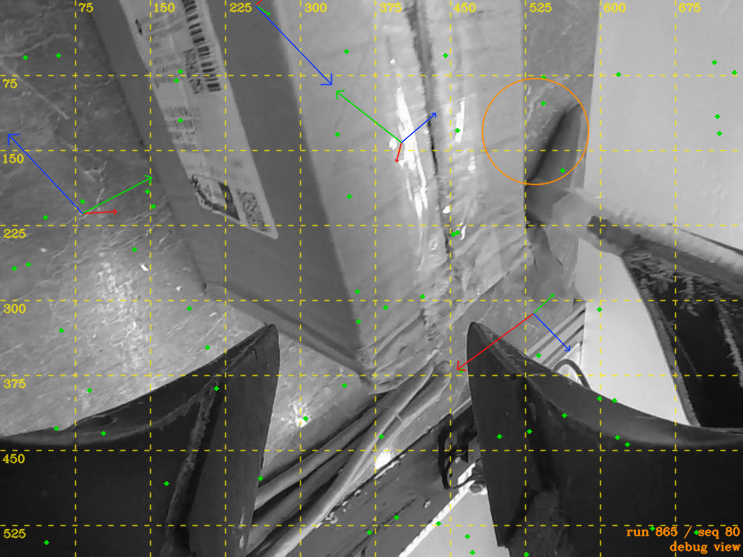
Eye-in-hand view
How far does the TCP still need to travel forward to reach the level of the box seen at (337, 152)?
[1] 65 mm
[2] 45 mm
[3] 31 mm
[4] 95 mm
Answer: [3]
